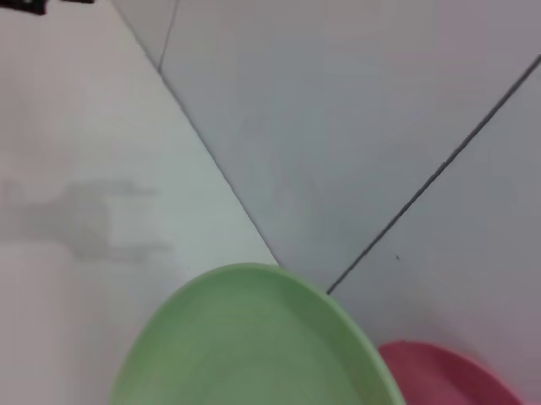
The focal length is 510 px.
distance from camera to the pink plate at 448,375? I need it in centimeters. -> Its depth is about 38.5 centimeters.
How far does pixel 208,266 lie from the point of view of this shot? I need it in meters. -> The camera is 0.523 meters from pixel 208,266.
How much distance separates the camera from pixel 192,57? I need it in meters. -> About 0.618 meters from the camera.
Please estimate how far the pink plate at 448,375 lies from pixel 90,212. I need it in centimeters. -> ~35.6 centimeters
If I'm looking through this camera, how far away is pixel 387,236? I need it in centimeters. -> Depth: 42.9 centimeters.
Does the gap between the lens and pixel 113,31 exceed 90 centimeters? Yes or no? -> No
